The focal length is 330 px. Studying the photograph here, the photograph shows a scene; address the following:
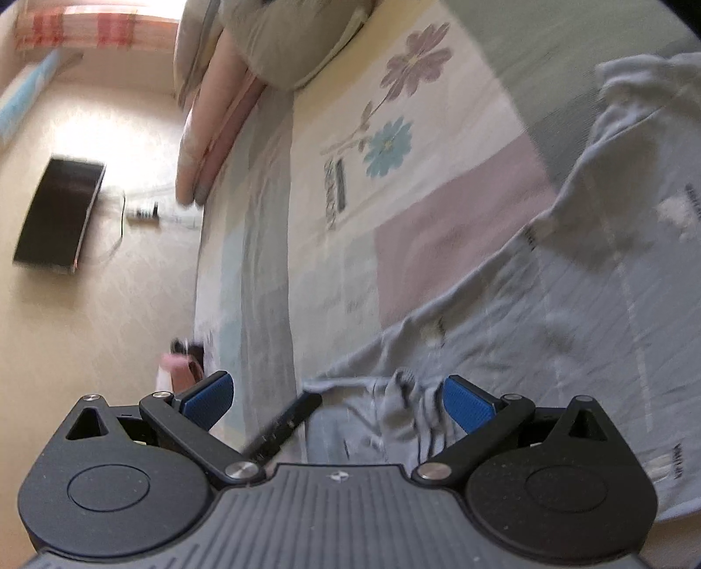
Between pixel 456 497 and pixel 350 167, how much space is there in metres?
0.356

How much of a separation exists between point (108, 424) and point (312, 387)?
0.287 m

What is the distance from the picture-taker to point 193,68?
2.307ft

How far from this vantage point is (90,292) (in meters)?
1.382

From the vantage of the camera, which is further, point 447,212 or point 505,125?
point 447,212

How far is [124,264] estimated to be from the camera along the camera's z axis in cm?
153.2

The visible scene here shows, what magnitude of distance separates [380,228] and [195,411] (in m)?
0.239

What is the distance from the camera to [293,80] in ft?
1.594

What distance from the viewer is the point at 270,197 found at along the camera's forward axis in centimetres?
55.7

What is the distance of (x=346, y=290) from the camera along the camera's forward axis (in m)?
0.327

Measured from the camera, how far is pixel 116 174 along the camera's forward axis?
1.584 m

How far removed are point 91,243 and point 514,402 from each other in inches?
79.48

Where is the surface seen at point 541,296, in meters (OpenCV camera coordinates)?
(0.112, -0.003, 0.157)

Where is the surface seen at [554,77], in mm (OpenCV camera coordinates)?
(144, -151, 144)

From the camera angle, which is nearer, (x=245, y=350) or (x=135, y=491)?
(x=135, y=491)

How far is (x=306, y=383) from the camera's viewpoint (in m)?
0.365

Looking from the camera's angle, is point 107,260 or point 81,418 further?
point 107,260
